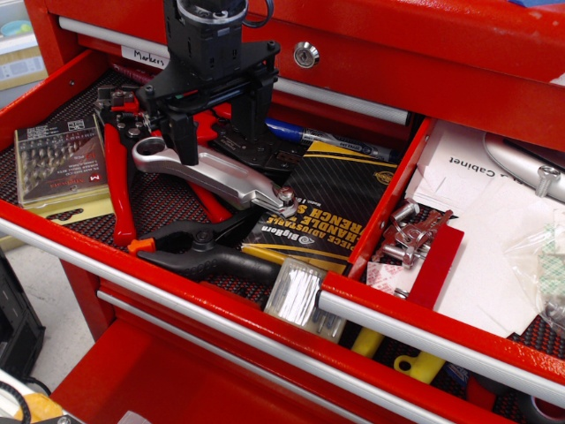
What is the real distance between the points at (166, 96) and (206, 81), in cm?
2.6
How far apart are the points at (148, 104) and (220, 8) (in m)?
0.074
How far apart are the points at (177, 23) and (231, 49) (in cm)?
3.5
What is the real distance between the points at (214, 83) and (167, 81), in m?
0.028
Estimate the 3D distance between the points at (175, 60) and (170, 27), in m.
0.020
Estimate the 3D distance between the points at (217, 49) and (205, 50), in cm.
0.9
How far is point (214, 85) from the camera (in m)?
0.333
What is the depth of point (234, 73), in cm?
33.9
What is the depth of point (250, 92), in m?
0.371
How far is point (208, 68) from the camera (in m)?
0.322
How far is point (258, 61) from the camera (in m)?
0.350
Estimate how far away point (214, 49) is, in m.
0.314
